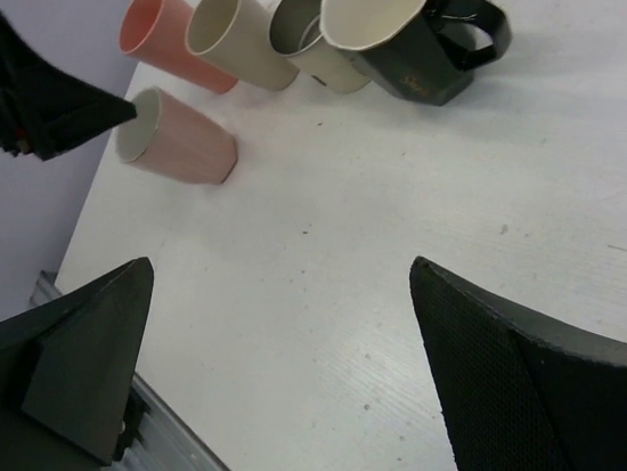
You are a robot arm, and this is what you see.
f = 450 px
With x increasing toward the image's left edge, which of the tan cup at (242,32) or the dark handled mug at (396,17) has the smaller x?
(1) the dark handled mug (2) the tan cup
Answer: 1
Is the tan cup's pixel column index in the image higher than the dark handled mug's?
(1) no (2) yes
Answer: 1
